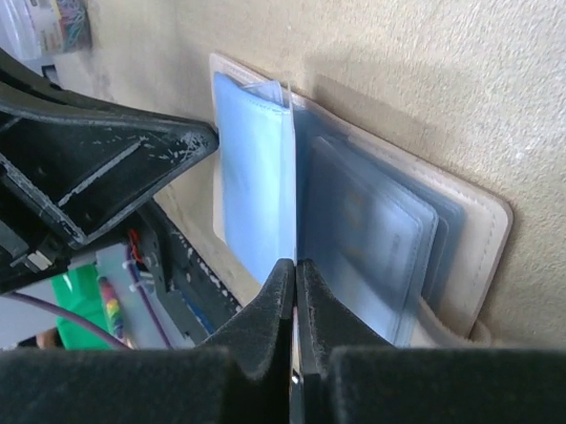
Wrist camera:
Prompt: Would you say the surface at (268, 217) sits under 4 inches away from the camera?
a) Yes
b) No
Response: b

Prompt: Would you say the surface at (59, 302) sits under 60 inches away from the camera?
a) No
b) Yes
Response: b

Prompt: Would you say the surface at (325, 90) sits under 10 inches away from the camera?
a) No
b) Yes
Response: b

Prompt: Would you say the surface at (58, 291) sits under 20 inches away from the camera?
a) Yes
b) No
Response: b

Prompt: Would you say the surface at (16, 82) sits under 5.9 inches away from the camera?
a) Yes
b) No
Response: b

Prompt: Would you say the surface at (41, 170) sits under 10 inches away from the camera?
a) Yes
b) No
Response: a

